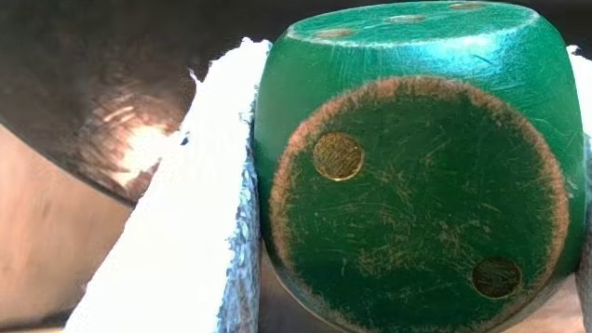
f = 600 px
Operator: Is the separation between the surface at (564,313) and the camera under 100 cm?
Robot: yes
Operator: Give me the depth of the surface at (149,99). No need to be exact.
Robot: The camera is 40 cm from the surface at (149,99).
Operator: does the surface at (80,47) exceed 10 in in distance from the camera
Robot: yes
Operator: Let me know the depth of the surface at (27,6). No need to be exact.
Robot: Roughly 42 cm.
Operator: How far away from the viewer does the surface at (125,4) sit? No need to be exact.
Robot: Depth: 41 cm.
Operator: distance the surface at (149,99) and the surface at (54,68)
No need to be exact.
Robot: Around 7 cm, point to point.
